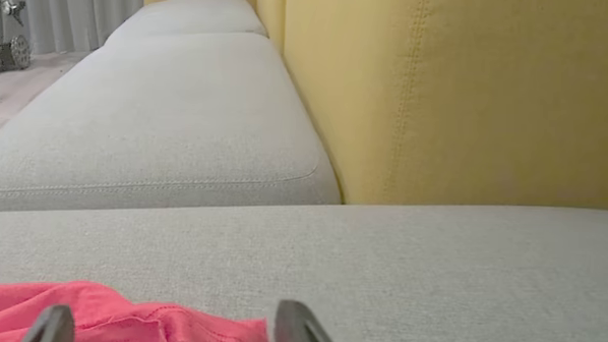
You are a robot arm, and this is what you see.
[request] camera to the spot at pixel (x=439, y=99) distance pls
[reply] Around 58.3 cm.
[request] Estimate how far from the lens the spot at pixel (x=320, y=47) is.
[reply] 95.2 cm or so.
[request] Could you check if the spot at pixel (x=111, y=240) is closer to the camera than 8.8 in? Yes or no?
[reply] no
